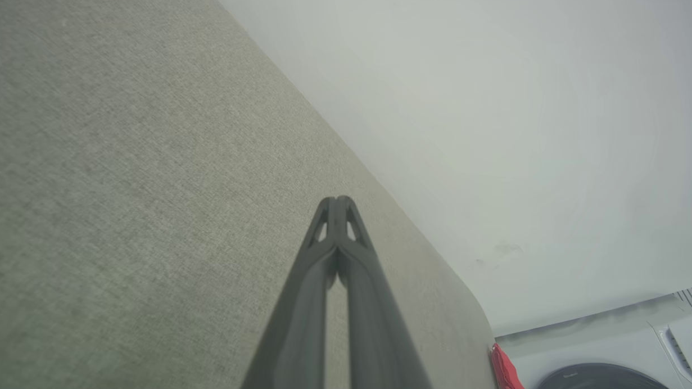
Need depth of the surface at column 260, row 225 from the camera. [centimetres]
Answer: 21.7 cm
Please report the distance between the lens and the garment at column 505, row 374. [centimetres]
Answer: 48.0 cm
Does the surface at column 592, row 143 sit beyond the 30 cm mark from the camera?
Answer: yep
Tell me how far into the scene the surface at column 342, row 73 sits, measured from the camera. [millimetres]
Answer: 596 mm
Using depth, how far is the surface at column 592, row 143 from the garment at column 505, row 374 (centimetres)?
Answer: 54.6 cm
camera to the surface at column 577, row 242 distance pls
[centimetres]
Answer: 79.3 cm
